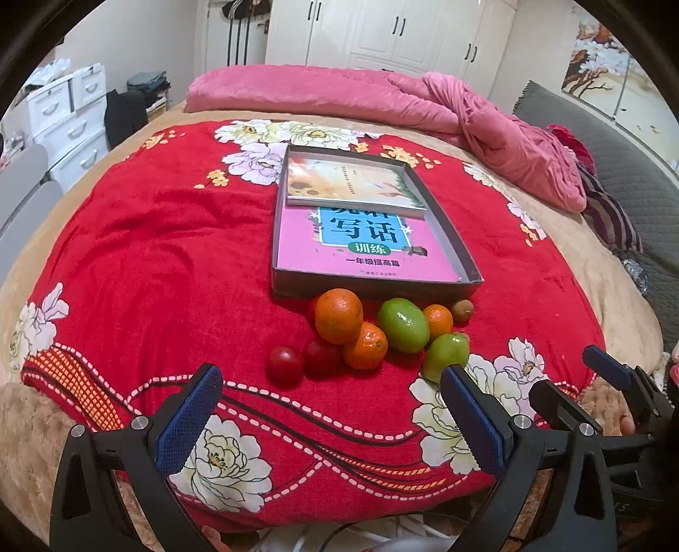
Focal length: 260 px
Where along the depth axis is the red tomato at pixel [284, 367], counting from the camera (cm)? I'd estimate 18.7 centimeters.
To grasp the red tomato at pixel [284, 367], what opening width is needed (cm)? I'd say 2.9 centimeters.
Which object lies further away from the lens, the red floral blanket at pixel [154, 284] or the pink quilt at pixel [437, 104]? The pink quilt sits farther back.
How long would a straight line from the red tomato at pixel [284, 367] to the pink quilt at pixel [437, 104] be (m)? 0.944 meters
